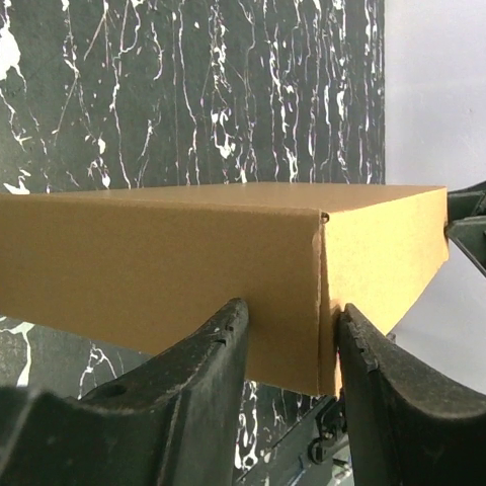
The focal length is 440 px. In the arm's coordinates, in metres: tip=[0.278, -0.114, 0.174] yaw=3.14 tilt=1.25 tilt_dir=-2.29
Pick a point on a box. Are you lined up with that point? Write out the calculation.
Box: pixel (119, 263)
Going straight down, the gripper lands at: (2, 269)
Gap right in the picture ≈ -0.010 m, ignoring height (the point only appears right of the landing spot because of the viewpoint)
Gap up in the picture ≈ 0.009 m
Picture right, in the arm's axes = (cos(yaw), sin(yaw)) = (cos(3.14), sin(3.14)) = (-1.000, 0.002)
Picture up, in the arm's axes = (-sin(yaw), cos(yaw)) = (-0.002, -1.000)
Move = gap right × picture right + gap up × picture up = -0.010 × (-1.000, 0.002) + 0.009 × (-0.002, -1.000) = (0.010, -0.009) m
Goal = tip + move = (0.278, -0.114) + (0.010, -0.009) = (0.288, -0.123) m
Length of the move = √(0.010² + (-0.009)²) = 0.013 m
Lined up (within 0.02 m)? 0.013 < 0.02, so yes
